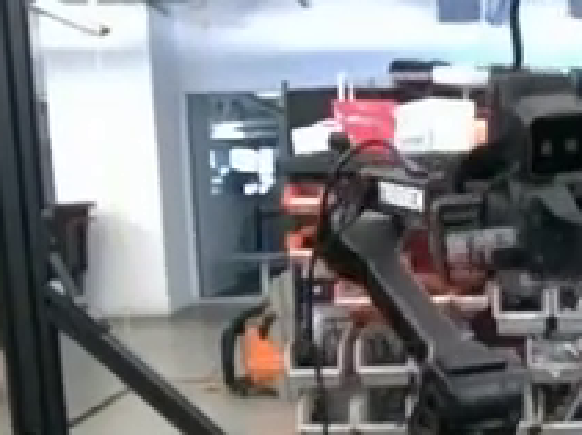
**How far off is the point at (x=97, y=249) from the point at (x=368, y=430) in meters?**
3.56 meters

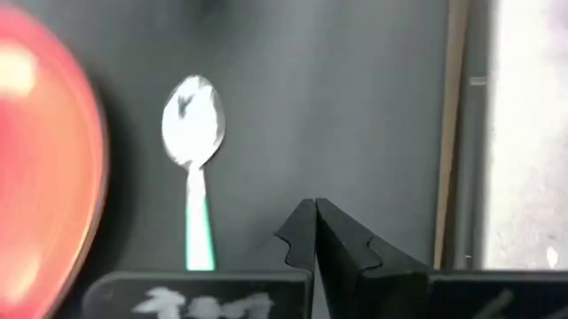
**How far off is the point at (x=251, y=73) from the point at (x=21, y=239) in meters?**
0.19 meters

